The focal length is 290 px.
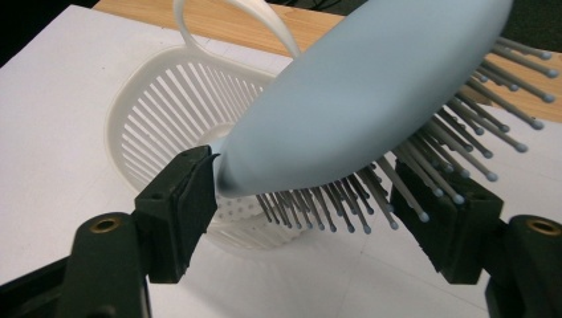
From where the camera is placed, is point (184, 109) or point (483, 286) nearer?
point (483, 286)

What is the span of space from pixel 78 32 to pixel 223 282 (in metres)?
0.407

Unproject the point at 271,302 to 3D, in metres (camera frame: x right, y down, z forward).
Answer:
(-0.006, 0.097, 0.193)

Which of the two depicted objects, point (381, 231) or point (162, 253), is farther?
point (381, 231)

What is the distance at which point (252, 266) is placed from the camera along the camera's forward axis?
20.6 centimetres

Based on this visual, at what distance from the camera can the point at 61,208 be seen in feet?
0.859

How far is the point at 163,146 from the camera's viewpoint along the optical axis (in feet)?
0.695

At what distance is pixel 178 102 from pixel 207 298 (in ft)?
0.471

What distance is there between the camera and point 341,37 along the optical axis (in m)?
0.063

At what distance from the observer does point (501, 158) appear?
20.9 cm

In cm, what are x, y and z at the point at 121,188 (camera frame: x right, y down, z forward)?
(-14.5, 2.7, 26.1)

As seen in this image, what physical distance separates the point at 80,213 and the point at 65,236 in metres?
0.021

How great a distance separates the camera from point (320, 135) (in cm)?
5.1

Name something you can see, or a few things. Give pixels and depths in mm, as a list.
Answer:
- hairbrush (370, 100): 46 mm
- basket (149, 125): 200 mm

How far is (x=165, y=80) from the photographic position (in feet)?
0.658

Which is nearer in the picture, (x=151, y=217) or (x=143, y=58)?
(x=151, y=217)

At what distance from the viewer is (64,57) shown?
0.377 meters

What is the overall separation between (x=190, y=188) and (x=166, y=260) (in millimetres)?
19
